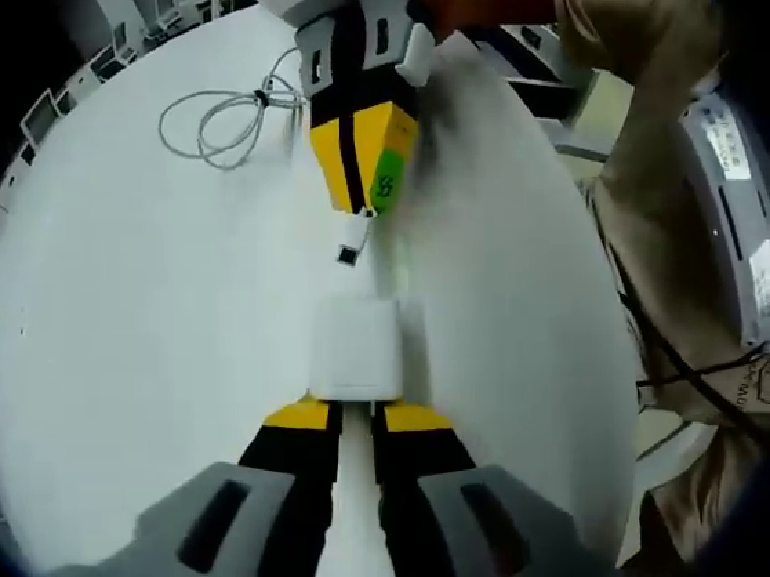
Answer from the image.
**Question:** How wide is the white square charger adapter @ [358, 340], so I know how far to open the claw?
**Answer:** 31 millimeters

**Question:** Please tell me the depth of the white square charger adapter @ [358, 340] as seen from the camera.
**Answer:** 99 millimeters

